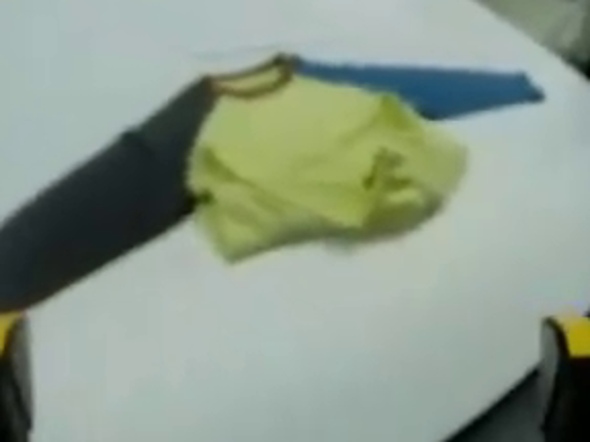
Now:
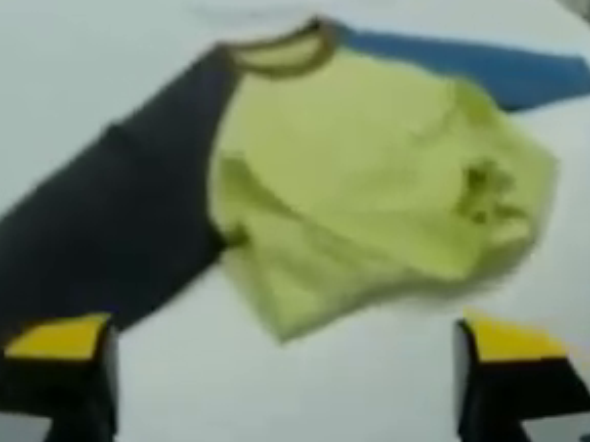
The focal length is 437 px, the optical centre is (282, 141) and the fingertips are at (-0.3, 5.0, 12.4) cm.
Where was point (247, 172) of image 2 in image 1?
[216, 158]
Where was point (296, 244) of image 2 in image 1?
[245, 203]
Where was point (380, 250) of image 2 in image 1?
[304, 207]
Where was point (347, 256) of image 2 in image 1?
[280, 211]
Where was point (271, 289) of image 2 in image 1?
[223, 230]
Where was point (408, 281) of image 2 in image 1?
[323, 227]
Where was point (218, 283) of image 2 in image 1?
[189, 226]
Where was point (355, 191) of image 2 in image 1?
[291, 170]
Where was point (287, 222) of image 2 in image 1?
[241, 189]
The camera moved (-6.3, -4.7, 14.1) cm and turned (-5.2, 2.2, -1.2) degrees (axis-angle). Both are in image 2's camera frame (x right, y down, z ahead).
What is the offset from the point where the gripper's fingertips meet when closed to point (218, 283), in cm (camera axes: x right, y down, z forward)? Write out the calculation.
Same point in image 1: (189, 226)
Lens distortion: small
With the camera's turn undone = (189, 226) rotated by (5.2, -2.2, 1.2) degrees = (171, 184)
Parallax in y = 184 − 283 = -99 px
Pixels from centre = 184 − 141 = 43 px
Depth = (focal length × move down − pixels from centre × move ahead) / parallax = (437 × (-4.7) − 43 × 14.1) / (-99) = (-2053.9 − 606.3) / (-99) = -2660.2 / (-99) = 26.9 cm
Right of the camera ≈ -4.1 cm
Down from the camera ≈ 9.2 cm
From the fingertips = (right, down, depth) − fingertips = (-4.1, 9.2, 26.9) − (-0.3, 5.0, 12.4) = (-3.8, 4.2, 14.5) cm
Would the fingertips close on that exact spot? no
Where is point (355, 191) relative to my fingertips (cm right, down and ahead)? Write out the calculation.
Same point in image 1: (291, 170)
Lens distortion: small
With the camera's turn undone = (291, 170) rotated by (5.2, -2.2, 1.2) degrees = (274, 130)
Parallax in x = 274 − 355 = -81 px
Pixels from centre = 274 − 282 = -8 px
Depth = (focal length × move right − pixels from centre × move ahead) / parallax = (437 × (-6.3) − (-8) × 14.1) / (-81) = (-2753.1 − (-112.8)) / (-81) = -2640.3 / (-81) = 32.6 cm
Right of the camera ≈ 5.6 cm
Down from the camera ≈ 3.8 cm
From the fingertips = (right, down, depth) − fingertips = (5.6, 3.8, 32.6) − (-0.3, 5.0, 12.4) = (5.9, -1.2, 20.2) cm
Would the fingertips close on that exact spot? no
